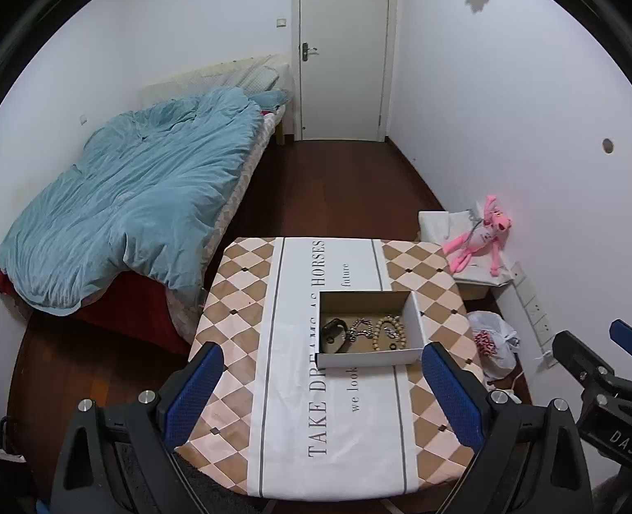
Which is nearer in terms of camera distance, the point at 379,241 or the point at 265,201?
the point at 379,241

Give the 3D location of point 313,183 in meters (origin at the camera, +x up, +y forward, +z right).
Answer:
(0.521, 1.745, -0.020)

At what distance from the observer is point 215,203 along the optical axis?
26.15 inches

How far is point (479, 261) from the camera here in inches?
36.59

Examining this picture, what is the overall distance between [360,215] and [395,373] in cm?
117.9

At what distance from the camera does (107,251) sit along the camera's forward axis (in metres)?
0.434

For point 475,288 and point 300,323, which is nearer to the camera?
point 300,323

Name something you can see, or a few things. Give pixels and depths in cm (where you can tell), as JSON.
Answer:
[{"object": "blue duvet", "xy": [131, 210], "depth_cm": 47.8}, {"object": "open cardboard box", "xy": [371, 358], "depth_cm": 37.7}, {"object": "checked tablecloth", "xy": [237, 305], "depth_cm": 50.3}, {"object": "closed door", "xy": [342, 66], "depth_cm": 184.2}, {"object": "black band", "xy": [333, 330]}, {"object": "wooden bead bracelet", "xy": [395, 333]}]

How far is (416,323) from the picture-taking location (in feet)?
1.328

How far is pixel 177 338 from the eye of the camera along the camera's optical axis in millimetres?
612

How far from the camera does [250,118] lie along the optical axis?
117.3 cm

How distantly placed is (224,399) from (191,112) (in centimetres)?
190.5

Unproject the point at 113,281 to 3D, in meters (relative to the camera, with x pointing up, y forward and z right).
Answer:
(-0.056, 0.512, -0.544)

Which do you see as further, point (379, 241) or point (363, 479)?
point (379, 241)

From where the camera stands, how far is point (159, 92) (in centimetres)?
161.4

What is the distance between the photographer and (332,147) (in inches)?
89.43

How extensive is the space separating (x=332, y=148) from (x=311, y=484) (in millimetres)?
2407

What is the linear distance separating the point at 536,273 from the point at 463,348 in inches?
22.93
